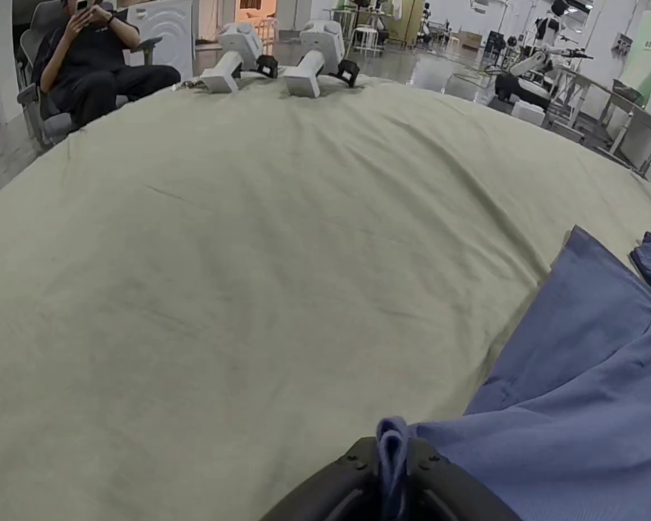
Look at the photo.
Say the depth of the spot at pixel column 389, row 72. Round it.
It's about 366 cm away.
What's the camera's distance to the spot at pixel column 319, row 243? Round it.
About 28 cm from the camera.
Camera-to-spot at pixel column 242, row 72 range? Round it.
Depth: 79 cm.
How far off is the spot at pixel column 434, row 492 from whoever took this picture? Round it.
I'd say 6 cm.
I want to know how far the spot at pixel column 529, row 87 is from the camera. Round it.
Roughly 286 cm.
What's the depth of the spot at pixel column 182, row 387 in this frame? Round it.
It's 18 cm away.
